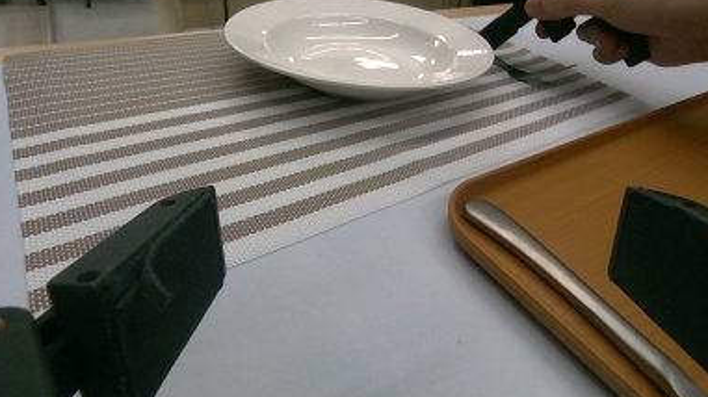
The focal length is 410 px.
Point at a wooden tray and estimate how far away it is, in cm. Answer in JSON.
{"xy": [686, 153], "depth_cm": 29.2}
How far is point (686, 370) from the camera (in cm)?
15.5
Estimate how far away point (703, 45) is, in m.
0.292
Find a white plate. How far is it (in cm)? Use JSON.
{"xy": [372, 51], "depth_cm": 37.5}
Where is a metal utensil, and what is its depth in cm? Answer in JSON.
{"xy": [484, 214], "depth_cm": 20.3}
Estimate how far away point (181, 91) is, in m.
0.292
